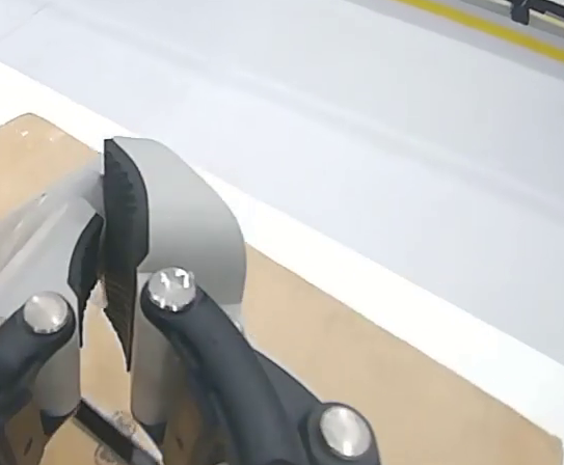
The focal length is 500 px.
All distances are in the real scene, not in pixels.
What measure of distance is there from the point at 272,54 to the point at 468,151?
656 millimetres

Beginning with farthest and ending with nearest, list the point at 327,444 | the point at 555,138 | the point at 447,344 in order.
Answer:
the point at 555,138
the point at 447,344
the point at 327,444

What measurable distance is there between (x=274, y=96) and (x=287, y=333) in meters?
1.383

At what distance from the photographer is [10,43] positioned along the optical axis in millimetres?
1339

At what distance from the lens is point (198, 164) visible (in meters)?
1.319

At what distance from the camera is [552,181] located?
1736mm

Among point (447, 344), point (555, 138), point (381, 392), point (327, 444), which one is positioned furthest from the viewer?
point (555, 138)

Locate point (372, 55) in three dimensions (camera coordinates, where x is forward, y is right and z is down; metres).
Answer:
(1.837, 0.313, -0.596)

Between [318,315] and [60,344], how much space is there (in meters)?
0.195

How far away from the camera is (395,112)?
1.693 metres

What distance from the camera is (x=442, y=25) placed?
2.083m

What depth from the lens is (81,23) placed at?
1.484 m

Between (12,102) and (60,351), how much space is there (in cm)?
49.2

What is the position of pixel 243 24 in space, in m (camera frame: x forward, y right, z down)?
(1.731, -0.121, -0.705)

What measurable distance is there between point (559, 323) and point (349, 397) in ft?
4.384

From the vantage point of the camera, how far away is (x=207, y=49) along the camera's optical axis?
1596 millimetres

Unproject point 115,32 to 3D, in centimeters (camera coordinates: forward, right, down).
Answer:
(150.4, -52.0, -62.3)

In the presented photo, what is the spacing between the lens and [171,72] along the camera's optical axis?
1.483 metres

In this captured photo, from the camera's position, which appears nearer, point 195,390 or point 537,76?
point 195,390

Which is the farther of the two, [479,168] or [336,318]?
[479,168]

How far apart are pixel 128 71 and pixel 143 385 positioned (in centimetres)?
148.0

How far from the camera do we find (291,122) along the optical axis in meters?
1.517

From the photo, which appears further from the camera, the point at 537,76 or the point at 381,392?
the point at 537,76
